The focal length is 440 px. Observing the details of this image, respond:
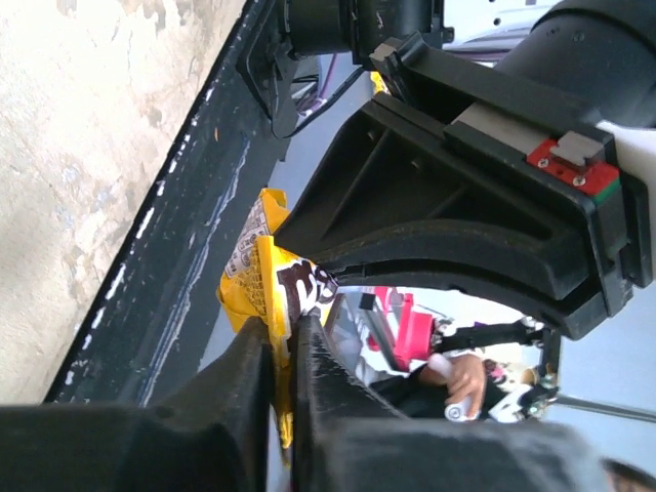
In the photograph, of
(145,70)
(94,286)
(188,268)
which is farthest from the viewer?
(188,268)

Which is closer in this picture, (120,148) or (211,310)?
(120,148)

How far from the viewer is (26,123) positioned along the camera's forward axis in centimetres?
20.3

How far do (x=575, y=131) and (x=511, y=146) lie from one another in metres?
0.015

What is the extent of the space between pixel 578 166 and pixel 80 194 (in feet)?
0.769

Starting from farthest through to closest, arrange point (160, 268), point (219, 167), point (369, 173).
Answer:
point (219, 167), point (160, 268), point (369, 173)

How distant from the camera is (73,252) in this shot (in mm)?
234

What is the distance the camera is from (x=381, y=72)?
6.21 inches

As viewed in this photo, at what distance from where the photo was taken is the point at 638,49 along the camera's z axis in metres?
0.125

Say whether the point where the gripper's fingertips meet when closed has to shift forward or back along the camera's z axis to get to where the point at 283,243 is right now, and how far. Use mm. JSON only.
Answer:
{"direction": "forward", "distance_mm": 32}

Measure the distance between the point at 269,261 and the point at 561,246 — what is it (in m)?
0.075

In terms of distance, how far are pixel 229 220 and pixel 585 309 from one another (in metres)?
0.286

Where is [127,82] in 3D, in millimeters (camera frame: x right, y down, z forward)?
(-120, -98, 259)

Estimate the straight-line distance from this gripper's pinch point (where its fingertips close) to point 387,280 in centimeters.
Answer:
4.2

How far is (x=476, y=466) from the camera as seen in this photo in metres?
0.031

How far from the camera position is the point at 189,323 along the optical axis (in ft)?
1.057

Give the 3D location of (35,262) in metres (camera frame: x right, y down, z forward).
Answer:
(-0.147, 0.008, 0.213)

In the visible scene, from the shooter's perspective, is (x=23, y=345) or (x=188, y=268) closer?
(x=23, y=345)

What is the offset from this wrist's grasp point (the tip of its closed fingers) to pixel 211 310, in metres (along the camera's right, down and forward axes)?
(-0.080, 0.025, 0.203)

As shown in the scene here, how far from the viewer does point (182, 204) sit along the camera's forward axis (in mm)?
312

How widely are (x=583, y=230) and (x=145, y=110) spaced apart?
0.257 meters

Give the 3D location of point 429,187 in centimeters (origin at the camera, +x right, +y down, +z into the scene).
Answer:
(3.4, -1.9, 14.7)

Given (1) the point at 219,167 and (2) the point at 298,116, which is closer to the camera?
(1) the point at 219,167

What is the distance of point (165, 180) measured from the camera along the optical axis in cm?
29.4

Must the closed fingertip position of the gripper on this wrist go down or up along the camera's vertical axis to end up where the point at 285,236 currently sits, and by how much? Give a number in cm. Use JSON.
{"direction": "up", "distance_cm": 3.0}

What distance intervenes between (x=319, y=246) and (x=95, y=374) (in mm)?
174

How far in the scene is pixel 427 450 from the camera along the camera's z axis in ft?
0.104
